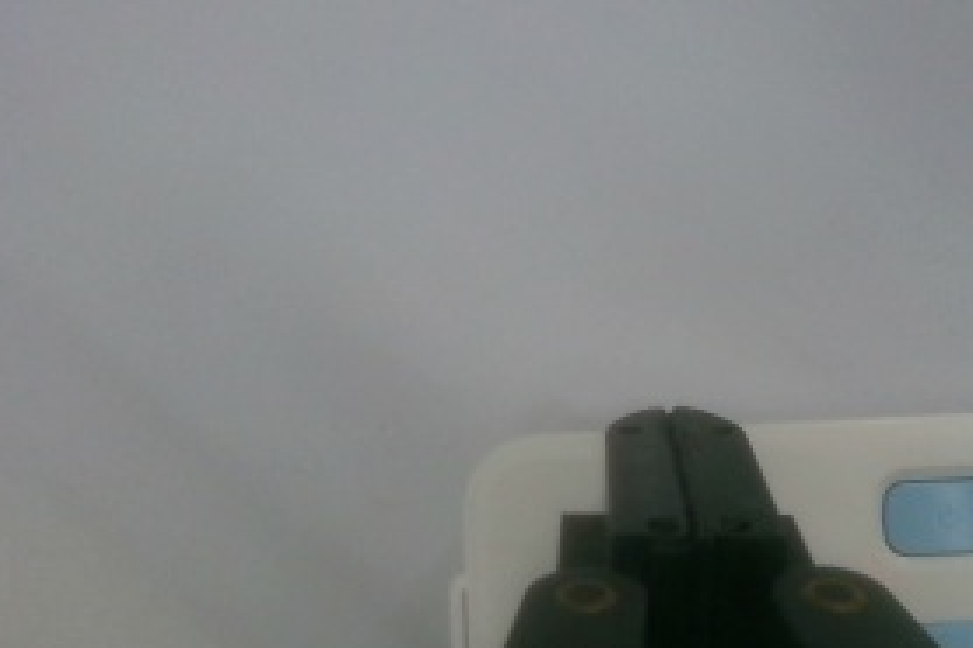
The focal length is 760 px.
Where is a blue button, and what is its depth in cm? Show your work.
Pixel: (943, 513)
Endpoints: (945, 481), (945, 555)
Size in the image = 555 - 481 = 74 px
True size ≈ 1.1 cm
Distance = focal length * true size / size in the image = 760 * 1.1 / 74 = 11.3 cm
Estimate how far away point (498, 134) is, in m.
0.153
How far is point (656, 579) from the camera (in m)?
0.081
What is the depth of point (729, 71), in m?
0.150
